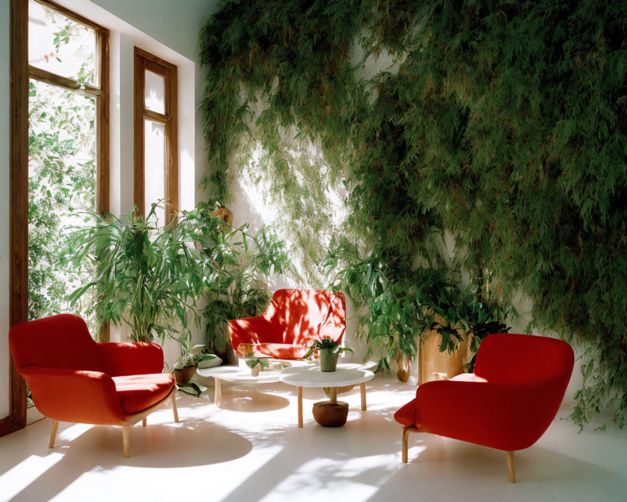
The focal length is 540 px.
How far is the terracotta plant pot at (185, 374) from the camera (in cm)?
500.4
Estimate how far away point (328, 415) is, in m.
3.92
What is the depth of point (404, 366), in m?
5.24
